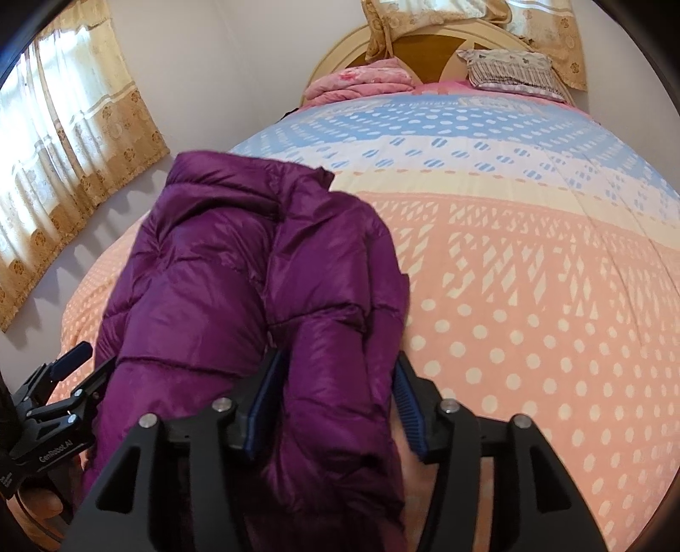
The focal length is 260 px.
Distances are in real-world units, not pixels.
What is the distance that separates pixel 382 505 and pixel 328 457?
0.093 ft

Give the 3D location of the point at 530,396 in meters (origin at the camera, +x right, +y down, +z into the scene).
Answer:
(0.104, 0.056, 0.099)

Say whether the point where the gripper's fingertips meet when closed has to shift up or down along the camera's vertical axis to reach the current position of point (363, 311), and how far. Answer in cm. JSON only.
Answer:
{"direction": "up", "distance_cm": 2.8}

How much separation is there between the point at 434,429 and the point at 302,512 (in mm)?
52

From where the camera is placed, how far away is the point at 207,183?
0.151m

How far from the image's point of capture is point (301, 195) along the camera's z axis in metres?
0.138

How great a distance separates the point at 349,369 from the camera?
0.085m

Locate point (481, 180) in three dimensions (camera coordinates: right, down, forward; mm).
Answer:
(174, -128, 251)

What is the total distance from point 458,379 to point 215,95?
2159 mm

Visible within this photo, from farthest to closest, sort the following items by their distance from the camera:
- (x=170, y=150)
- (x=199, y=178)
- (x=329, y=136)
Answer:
(x=170, y=150) → (x=329, y=136) → (x=199, y=178)

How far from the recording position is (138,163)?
3.508 ft

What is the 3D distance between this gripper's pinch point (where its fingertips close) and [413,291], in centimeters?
7.7

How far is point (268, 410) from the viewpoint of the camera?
0.082 meters

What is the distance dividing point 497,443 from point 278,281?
11.0cm

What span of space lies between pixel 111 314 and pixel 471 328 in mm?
247

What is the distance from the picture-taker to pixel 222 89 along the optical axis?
1.413m

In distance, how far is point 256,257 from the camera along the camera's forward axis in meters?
0.131

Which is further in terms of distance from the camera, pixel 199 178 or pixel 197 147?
pixel 197 147

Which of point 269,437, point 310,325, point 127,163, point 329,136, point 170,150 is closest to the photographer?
point 269,437

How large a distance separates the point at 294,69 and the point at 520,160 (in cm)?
187.4

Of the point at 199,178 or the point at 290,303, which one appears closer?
the point at 290,303

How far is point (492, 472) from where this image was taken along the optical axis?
8.1 cm

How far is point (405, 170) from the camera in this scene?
30.7cm

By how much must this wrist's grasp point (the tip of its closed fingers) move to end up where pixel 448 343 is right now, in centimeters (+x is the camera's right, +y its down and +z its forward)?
(6.5, -0.5, 0.9)

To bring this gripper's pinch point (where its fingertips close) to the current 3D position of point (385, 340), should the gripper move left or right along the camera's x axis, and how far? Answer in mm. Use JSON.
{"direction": "right", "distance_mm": 20}

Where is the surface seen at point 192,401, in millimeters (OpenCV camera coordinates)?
(-53, 42, 81)

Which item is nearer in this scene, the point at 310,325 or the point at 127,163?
the point at 310,325
